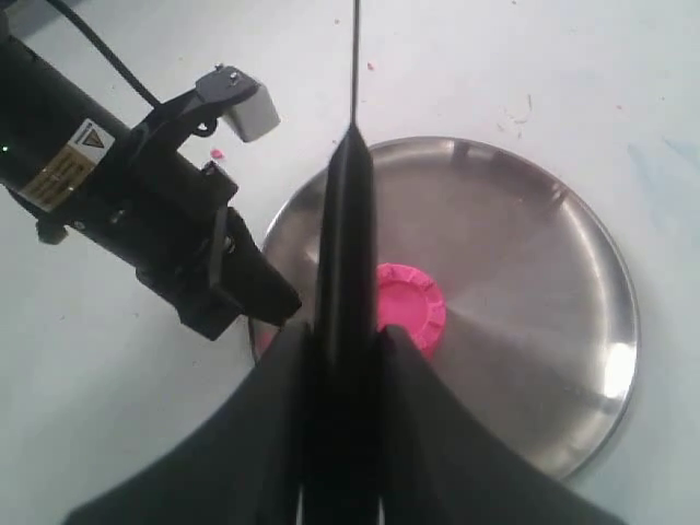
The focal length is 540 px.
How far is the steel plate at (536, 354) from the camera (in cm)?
39.1
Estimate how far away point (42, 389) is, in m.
0.380
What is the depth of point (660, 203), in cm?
42.0
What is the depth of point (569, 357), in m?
0.363
